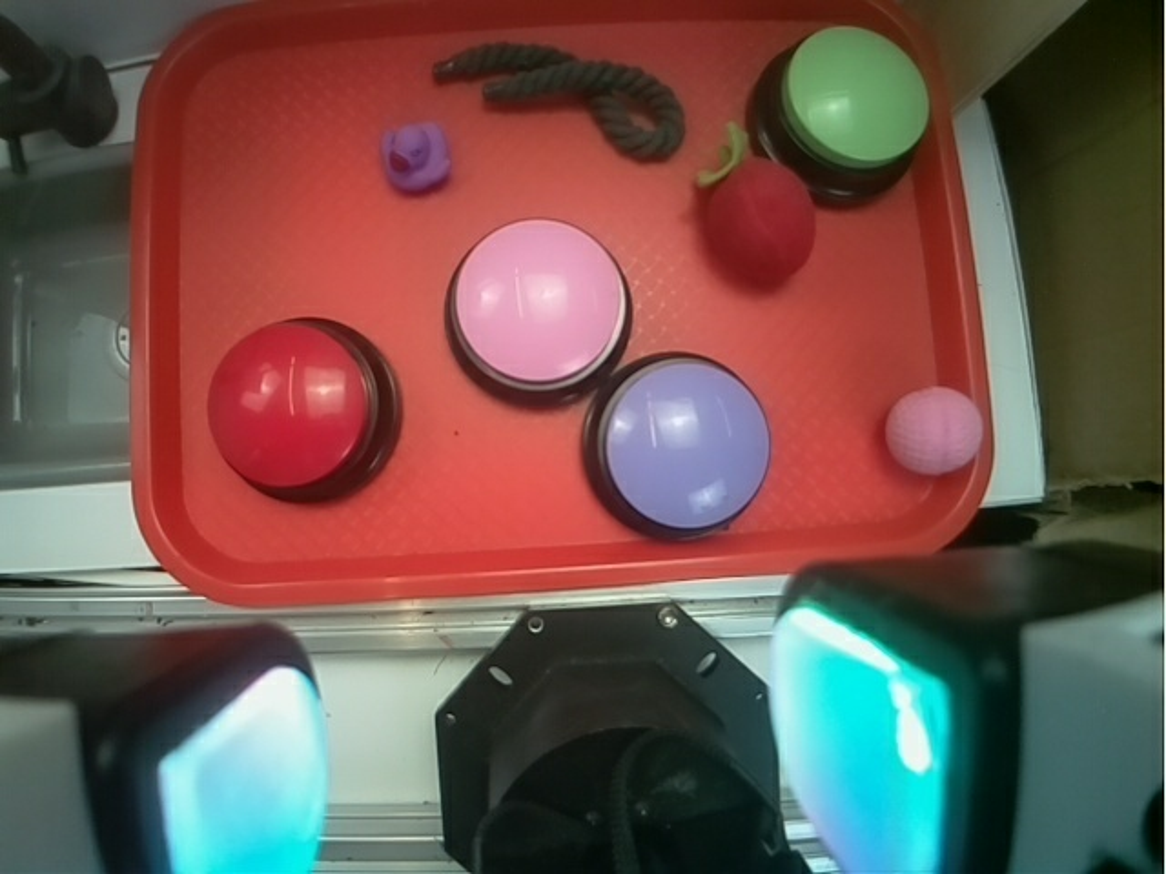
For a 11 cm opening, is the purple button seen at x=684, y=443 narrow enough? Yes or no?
yes
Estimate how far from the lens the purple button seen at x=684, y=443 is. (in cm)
It's 26.0 cm away.
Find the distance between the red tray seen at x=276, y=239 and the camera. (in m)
0.290 m or so.
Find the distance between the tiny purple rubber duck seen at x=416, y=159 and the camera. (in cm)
27.9 cm or so.
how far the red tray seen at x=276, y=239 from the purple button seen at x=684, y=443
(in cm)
Close to 22.0 cm.
